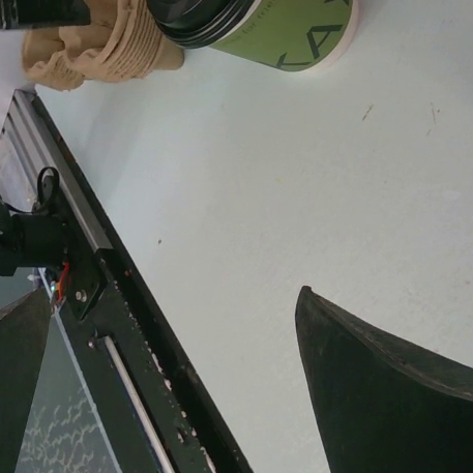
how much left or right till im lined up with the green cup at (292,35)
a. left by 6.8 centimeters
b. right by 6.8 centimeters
b.
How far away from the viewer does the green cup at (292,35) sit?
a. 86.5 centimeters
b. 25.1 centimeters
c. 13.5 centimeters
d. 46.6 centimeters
b.
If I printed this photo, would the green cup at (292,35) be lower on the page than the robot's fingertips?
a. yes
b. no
b.
